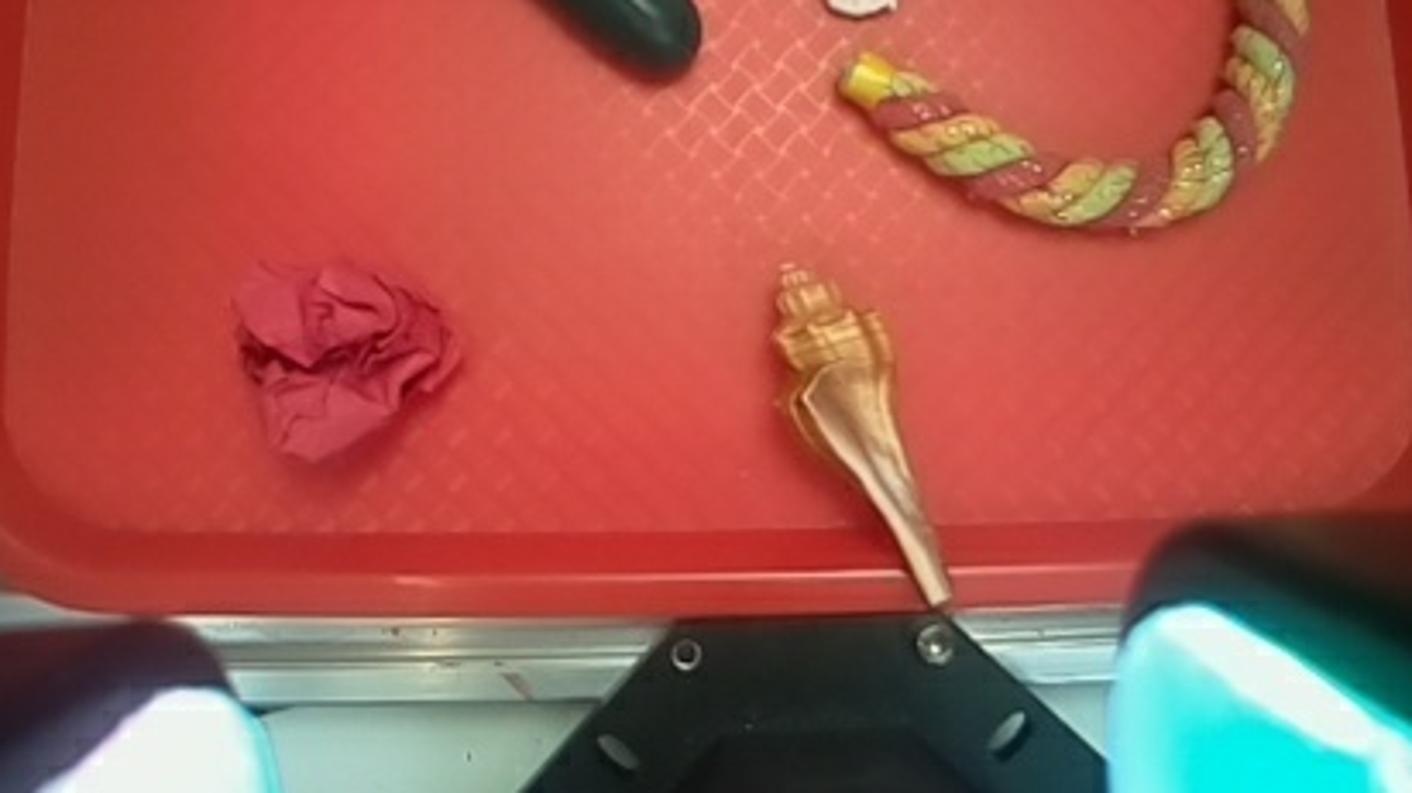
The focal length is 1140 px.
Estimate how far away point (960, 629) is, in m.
0.262
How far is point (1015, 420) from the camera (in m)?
0.282
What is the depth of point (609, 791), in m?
0.254
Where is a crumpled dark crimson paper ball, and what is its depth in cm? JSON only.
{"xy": [341, 355], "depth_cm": 25.5}
